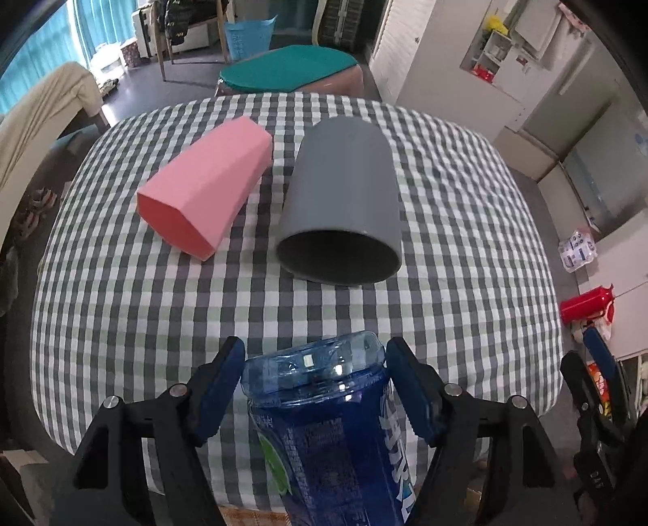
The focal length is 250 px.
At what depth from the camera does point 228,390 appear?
90 millimetres

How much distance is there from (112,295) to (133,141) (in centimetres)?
18.9

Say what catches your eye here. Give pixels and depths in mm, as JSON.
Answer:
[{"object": "grey cylindrical cup", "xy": [340, 202], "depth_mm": 113}, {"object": "printed label", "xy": [328, 437], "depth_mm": 83}, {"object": "checked tablecloth", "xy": [466, 227], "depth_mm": 206}, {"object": "pink faceted cup", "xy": [203, 194], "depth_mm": 122}]

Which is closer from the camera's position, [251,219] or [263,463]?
[263,463]

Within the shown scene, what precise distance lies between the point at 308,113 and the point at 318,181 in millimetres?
172

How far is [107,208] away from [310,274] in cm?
20.5

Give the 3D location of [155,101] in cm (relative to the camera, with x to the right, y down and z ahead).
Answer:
(-96.8, -107.1, 99.1)

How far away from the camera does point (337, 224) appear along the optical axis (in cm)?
10.7

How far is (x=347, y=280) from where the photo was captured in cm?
16.8

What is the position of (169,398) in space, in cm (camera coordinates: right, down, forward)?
(-4.9, 4.1, 6.7)

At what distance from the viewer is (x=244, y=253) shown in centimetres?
17.1

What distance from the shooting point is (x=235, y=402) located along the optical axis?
13.7 cm

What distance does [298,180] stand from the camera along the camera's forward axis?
0.132 m

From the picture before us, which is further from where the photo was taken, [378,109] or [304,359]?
[378,109]

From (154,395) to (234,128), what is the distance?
194mm

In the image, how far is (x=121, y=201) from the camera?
0.173 m

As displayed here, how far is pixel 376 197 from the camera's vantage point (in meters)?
0.120

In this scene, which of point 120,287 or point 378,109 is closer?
point 120,287
